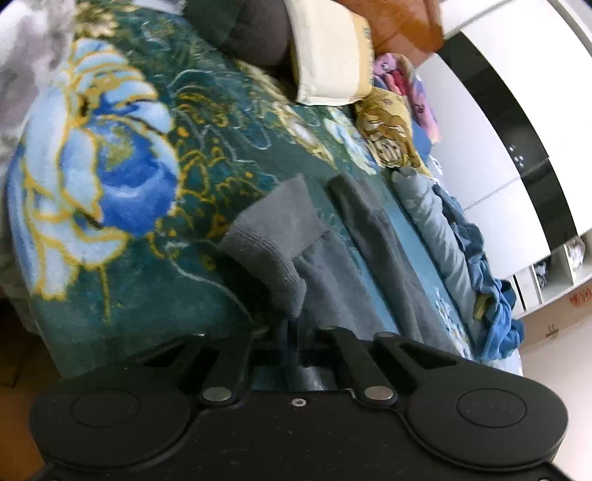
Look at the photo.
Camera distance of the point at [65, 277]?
9.4 centimeters
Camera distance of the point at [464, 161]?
158.0 centimeters
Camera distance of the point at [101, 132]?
13.2 centimeters
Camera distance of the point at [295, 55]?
36.2 centimeters
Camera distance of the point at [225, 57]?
31.3 centimeters
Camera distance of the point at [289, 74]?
42.3 centimeters
